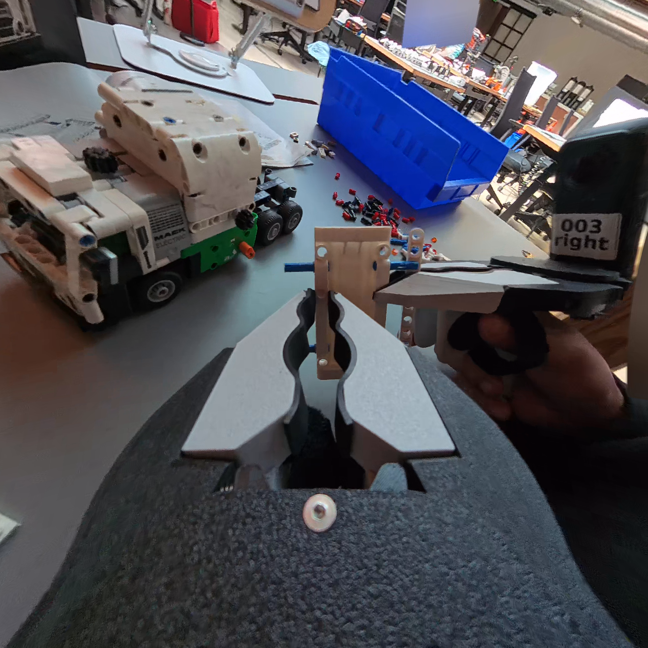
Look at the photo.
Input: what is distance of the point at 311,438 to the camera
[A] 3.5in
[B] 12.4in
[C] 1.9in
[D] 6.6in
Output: D
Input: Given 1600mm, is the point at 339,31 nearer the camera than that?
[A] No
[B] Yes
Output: A
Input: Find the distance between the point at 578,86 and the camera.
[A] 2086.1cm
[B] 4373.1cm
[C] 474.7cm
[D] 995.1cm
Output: C
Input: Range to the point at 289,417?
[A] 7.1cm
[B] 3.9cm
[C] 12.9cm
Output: A
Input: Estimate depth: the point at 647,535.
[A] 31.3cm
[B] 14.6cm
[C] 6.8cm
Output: B
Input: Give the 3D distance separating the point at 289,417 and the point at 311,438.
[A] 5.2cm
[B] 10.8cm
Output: B
